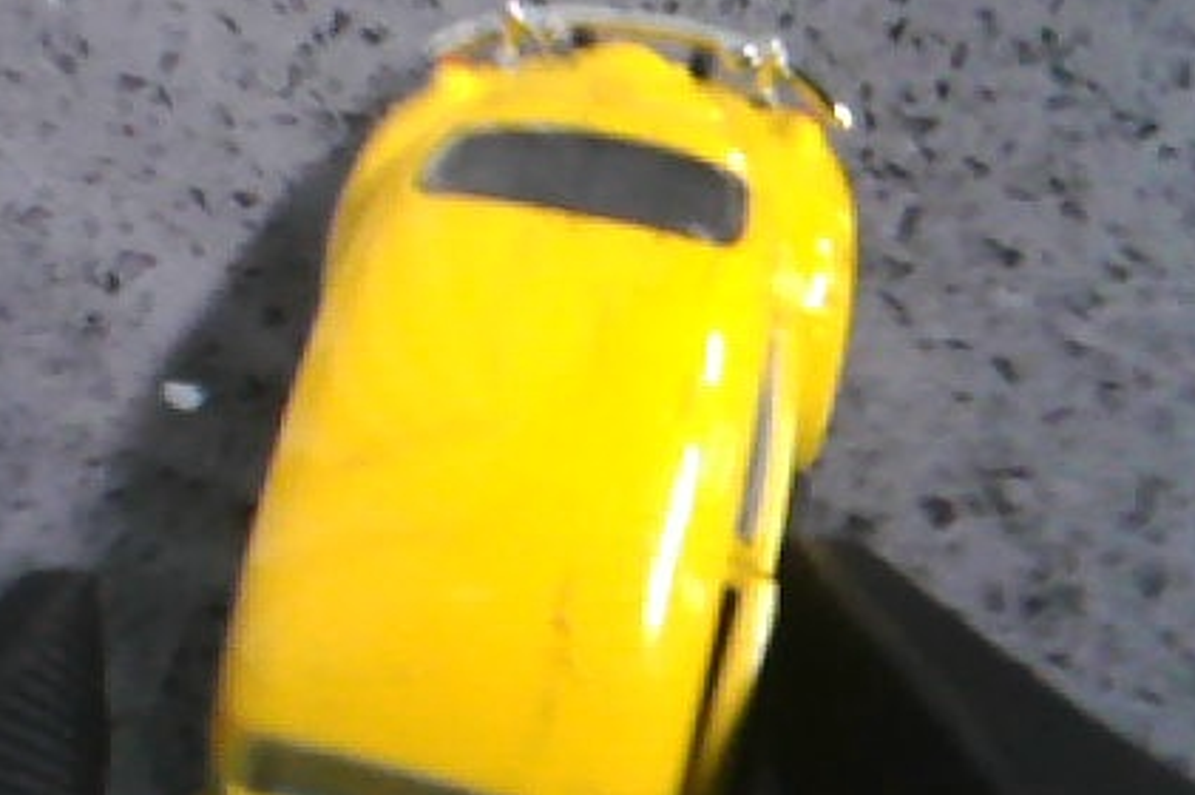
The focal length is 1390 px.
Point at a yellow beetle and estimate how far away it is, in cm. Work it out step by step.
Pixel: (560, 407)
Edges: (262, 499), (777, 602)
Apparent span = √((777 - 262)² + (602 - 499)²) = 525 px
True span ≈ 4.2 cm
Depth = focal length × true span / apparent span = 1390 × 4.2 / 525 = 11.1 cm
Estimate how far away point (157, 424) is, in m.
0.153
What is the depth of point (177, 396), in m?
0.153
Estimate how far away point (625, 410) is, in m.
0.108
